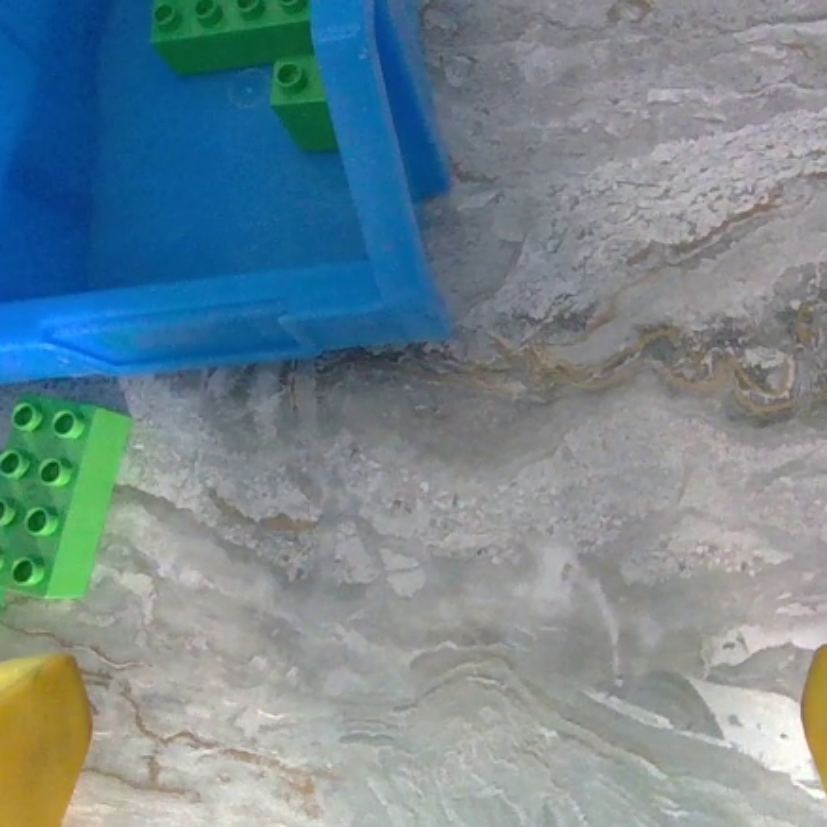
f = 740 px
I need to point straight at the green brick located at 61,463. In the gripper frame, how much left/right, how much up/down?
12 centimeters to the left and 4 centimeters down.
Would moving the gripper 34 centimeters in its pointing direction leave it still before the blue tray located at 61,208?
No.
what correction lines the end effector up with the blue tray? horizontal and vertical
14 centimeters to the left and 2 centimeters up.
